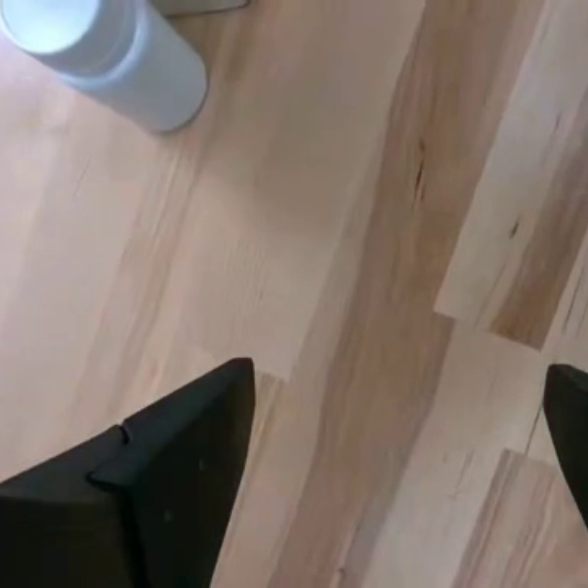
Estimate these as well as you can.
Can you tell me which way the gripper should slide sideways to avoid the bottle @ (106, 41)?
right
Could the fingertips reach the white cap @ (74, 33) only by traveling more than 6.2 cm in a straight line? Write 1 for yes and 0 for no.
1
In the image, which vertical direction moves the gripper toward the bottle @ (106, 41)?
up
Is 10 cm of forward travel enough to carry the fingertips beyond the point where they line up with the bottle @ (106, 41)? Write 1 for yes and 0 for no.
1
